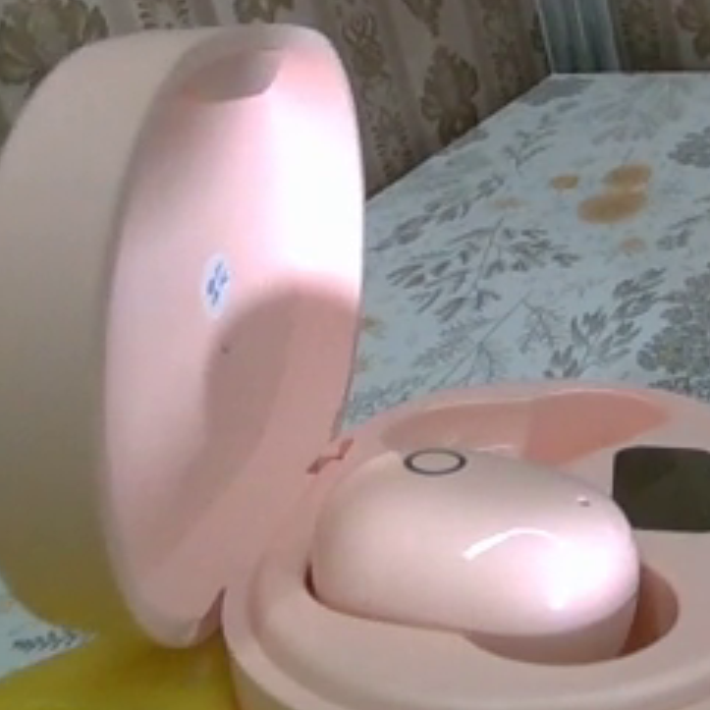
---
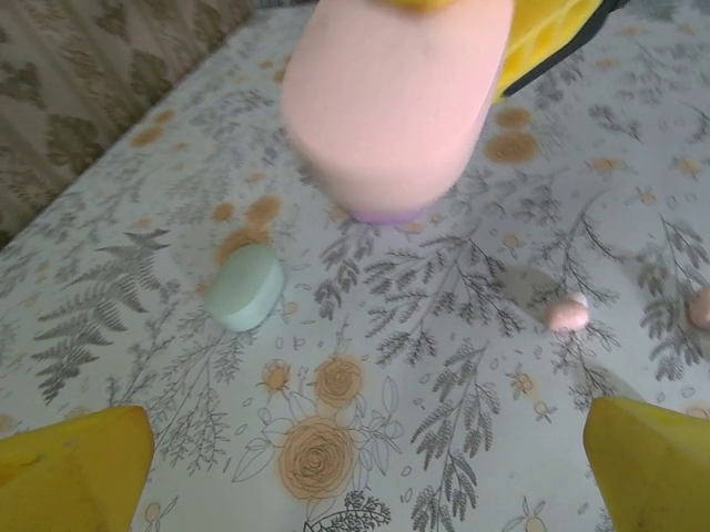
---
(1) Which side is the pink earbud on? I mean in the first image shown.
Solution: right
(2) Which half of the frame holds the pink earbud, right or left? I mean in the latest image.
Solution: right
